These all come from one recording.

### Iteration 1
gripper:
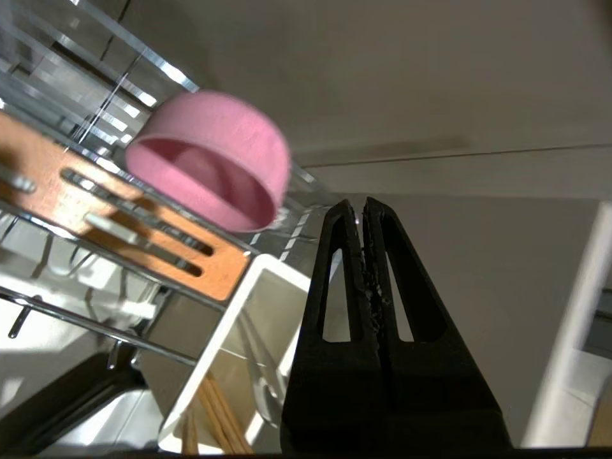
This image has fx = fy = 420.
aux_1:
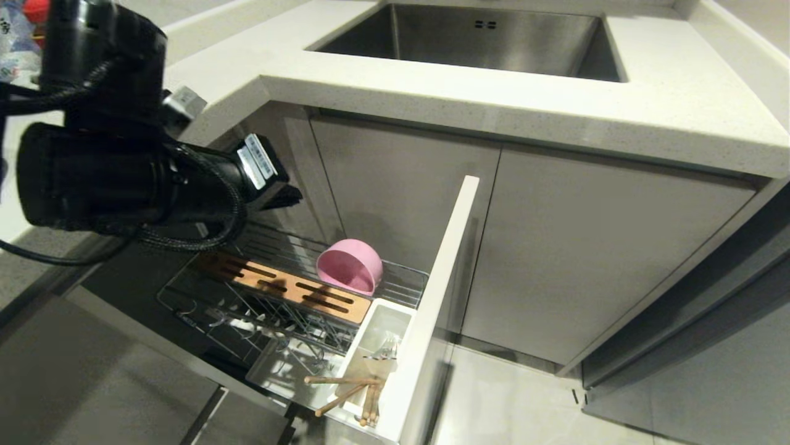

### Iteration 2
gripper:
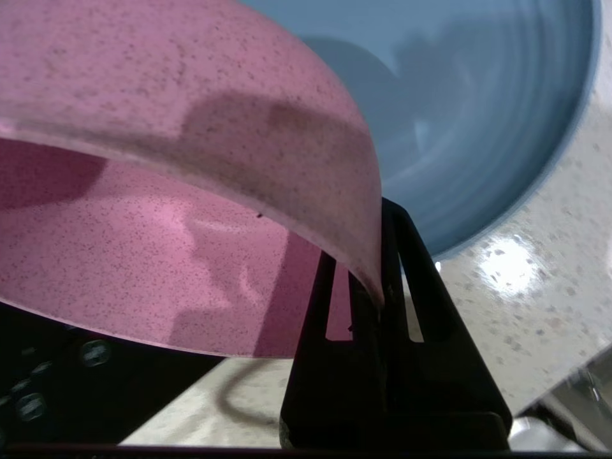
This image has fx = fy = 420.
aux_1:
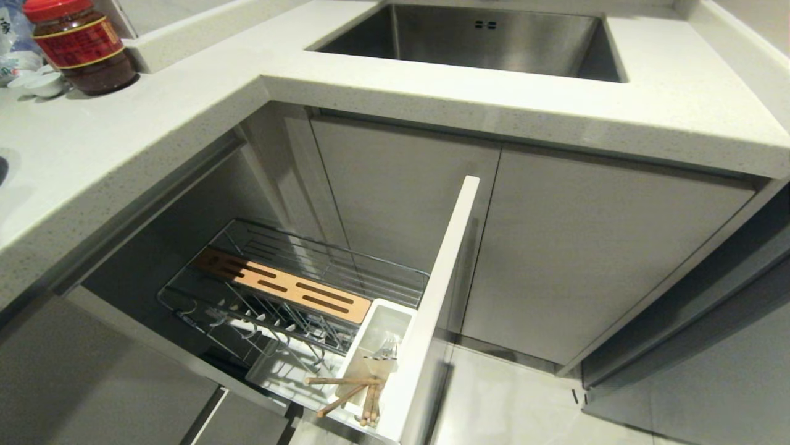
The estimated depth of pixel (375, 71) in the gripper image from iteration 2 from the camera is 20.3 cm.
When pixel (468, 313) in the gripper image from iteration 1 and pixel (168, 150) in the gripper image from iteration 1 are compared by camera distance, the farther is pixel (168, 150) in the gripper image from iteration 1.

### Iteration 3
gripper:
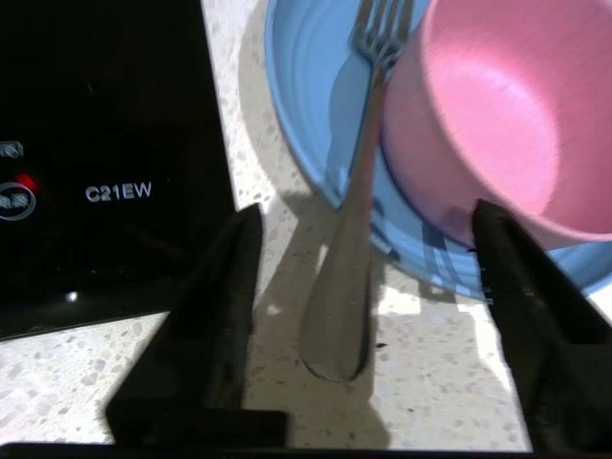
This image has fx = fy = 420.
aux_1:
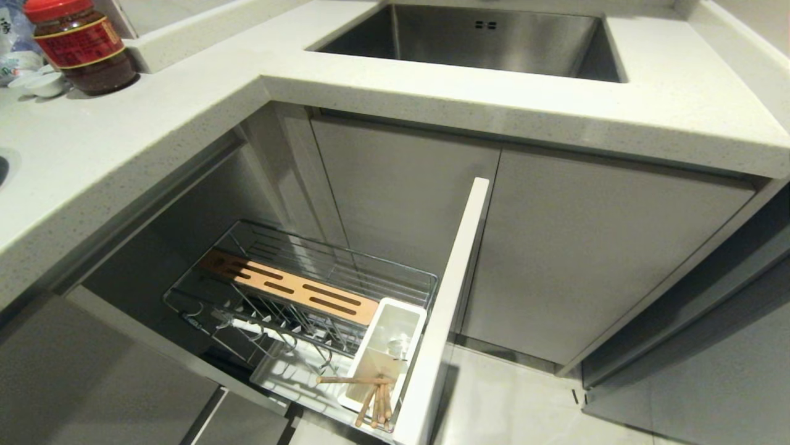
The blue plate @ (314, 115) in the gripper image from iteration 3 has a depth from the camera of 17.5 cm.
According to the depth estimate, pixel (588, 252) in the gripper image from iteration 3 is 17.3 cm from the camera.
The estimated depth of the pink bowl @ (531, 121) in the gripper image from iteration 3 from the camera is 20.1 cm.
